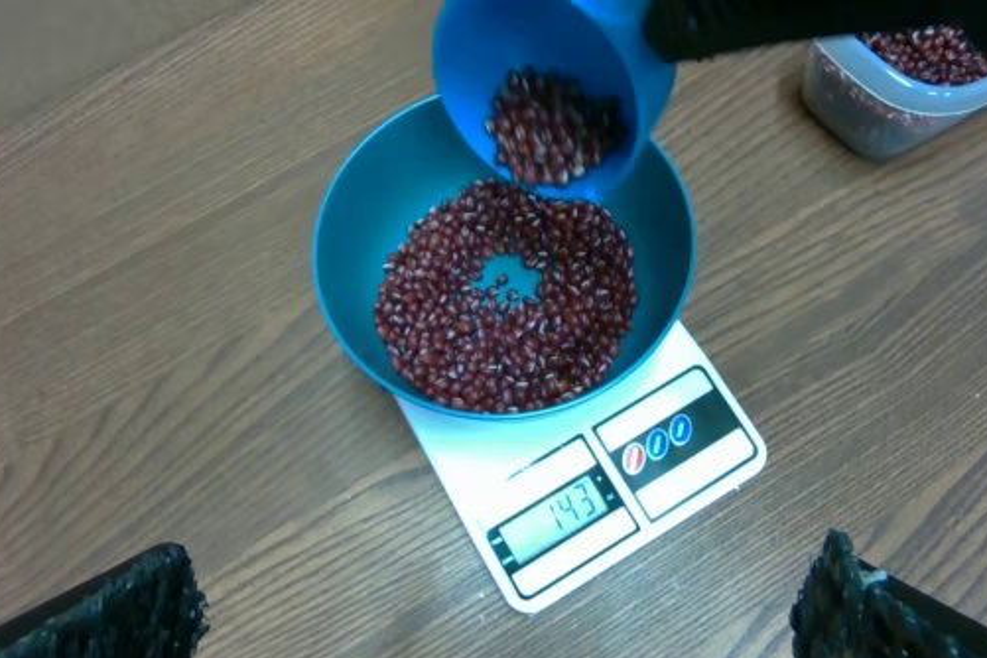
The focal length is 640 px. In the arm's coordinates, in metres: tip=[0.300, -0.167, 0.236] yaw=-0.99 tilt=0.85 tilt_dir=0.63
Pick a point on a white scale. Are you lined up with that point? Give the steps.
White scale: pixel (572, 483)
Spot straight below the gripper: (532, 608)
Gap right in the image ≈ 0.020 m
Gap up in the image ≈ 0.058 m
Image right, in the arm's axes = (cos(yaw), sin(yaw)) = (cos(-0.99), sin(-0.99)) = (0.549, -0.836)
Image up, in the arm's axes = (-sin(yaw), cos(yaw)) = (0.836, 0.549)
Move = gap right · image right + gap up · image up = 0.020 · (0.549, -0.836) + 0.058 · (0.836, 0.549) = (0.059, 0.015) m
Goal = tip + move = (0.300, -0.167) + (0.059, 0.015) = (0.359, -0.152) m
Length of the move = √(0.059² + 0.015²) = 0.061 m
Lined up (within 0.02 m)? 0.061 ≥ 0.02, so no
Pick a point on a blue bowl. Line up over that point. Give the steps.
Blue bowl: pixel (414, 164)
Spot straight below the gripper: (532, 608)
Gap right in the image ≈ -0.057 m
Gap up in the image ≈ 0.208 m
Image right, in the arm's axes = (cos(yaw), sin(yaw)) = (cos(-0.99), sin(-0.99)) = (0.549, -0.836)
Image up, in the arm's axes = (-sin(yaw), cos(yaw)) = (0.836, 0.549)
Move = gap right · image right + gap up · image up = -0.057 · (0.549, -0.836) + 0.208 · (0.836, 0.549) = (0.143, 0.162) m
Goal = tip + move = (0.300, -0.167) + (0.143, 0.162) = (0.443, -0.005) m
Length of the move = √(0.143² + 0.162²) = 0.216 m
Lined up to begin with (within 0.02 m)? 0.216 ≥ 0.02, so no
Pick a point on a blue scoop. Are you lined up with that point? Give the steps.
Blue scoop: pixel (576, 38)
Spot straight below the gripper: (532, 608)
Gap right in the image ≈ 0.020 m
Gap up in the image ≈ 0.177 m
Image right, in the arm's axes = (cos(yaw), sin(yaw)) = (cos(-0.99), sin(-0.99)) = (0.549, -0.836)
Image up, in the arm's axes = (-sin(yaw), cos(yaw)) = (0.836, 0.549)
Move = gap right · image right + gap up · image up = 0.020 · (0.549, -0.836) + 0.177 · (0.836, 0.549) = (0.159, 0.080) m
Goal = tip + move = (0.300, -0.167) + (0.159, 0.080) = (0.459, -0.087) m
Length of the move = √(0.159² + 0.080²) = 0.178 m
Lined up (within 0.02 m)? 0.178 ≥ 0.02, so no
